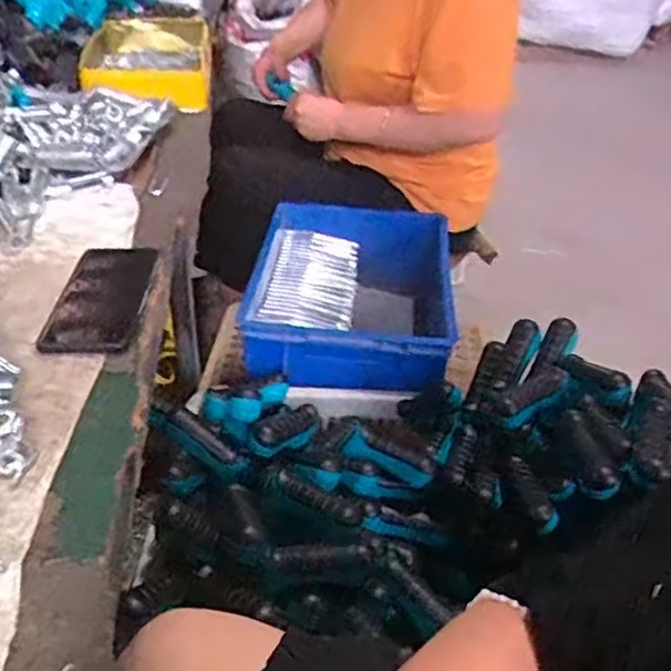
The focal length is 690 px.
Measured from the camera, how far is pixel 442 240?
1.253 m

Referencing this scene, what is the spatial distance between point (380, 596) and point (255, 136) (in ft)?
2.952

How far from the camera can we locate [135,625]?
0.604m

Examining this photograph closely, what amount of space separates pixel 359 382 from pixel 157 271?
1.208ft

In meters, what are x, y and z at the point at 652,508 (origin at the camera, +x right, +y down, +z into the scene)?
(0.144, 0.079, 0.317)

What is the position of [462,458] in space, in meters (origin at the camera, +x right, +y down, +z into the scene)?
(0.149, 0.146, 0.815)

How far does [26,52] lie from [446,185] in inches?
28.16

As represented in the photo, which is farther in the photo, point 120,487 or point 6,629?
point 120,487

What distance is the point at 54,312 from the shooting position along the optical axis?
22.69 inches

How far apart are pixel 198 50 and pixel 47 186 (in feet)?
2.150

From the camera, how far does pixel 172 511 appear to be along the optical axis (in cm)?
66.2

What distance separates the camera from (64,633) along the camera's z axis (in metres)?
0.364

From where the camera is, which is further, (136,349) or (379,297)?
(379,297)

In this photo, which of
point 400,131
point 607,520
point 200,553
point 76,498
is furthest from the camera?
point 400,131

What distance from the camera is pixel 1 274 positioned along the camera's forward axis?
66.5 cm

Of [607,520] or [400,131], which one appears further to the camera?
[400,131]

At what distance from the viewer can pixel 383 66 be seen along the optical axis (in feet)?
3.749

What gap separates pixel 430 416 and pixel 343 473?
187 mm

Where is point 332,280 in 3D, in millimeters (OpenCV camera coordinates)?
(-6, -99, 1265)

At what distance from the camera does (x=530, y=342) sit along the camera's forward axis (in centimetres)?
89.2

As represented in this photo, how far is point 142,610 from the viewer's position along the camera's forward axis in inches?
24.20

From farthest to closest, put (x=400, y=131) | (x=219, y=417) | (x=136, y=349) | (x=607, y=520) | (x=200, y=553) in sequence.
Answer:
(x=400, y=131) → (x=219, y=417) → (x=200, y=553) → (x=136, y=349) → (x=607, y=520)

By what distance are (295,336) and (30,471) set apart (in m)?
0.513
